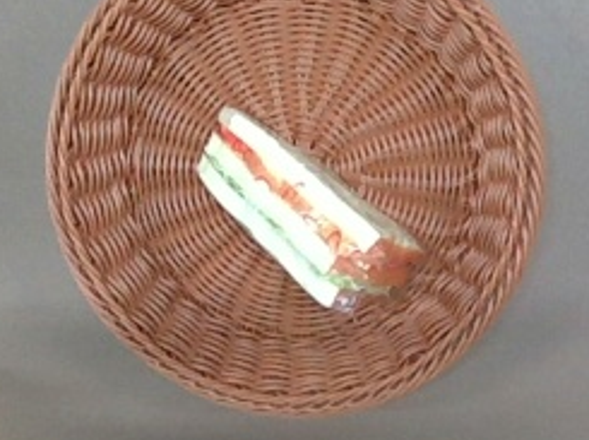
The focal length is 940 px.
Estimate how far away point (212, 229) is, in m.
0.599
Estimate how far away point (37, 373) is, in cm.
63.5
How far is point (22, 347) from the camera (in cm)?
63.0
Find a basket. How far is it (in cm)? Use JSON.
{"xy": [311, 20], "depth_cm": 56.6}
